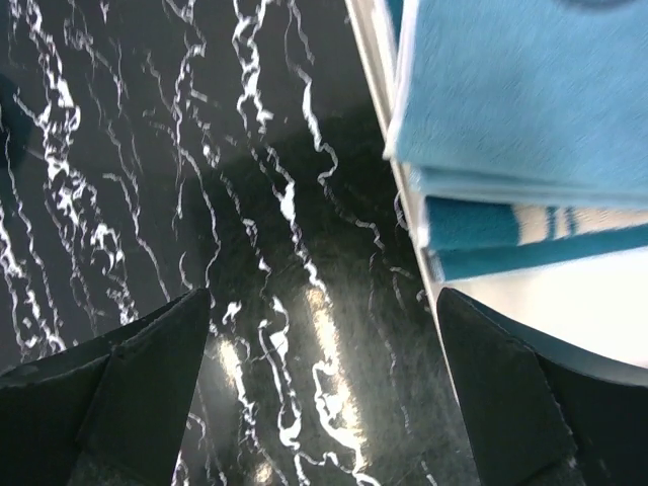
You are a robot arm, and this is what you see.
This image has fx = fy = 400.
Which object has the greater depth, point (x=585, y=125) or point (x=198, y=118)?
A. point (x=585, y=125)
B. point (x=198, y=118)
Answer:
B
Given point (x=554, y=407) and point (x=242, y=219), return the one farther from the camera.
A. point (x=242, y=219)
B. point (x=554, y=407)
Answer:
A
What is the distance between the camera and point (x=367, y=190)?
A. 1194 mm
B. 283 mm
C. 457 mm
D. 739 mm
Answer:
B
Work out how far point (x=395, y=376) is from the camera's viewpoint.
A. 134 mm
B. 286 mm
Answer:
B
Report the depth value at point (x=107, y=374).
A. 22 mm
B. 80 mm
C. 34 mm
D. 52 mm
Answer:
B
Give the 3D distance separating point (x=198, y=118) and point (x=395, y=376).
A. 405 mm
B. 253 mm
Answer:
B
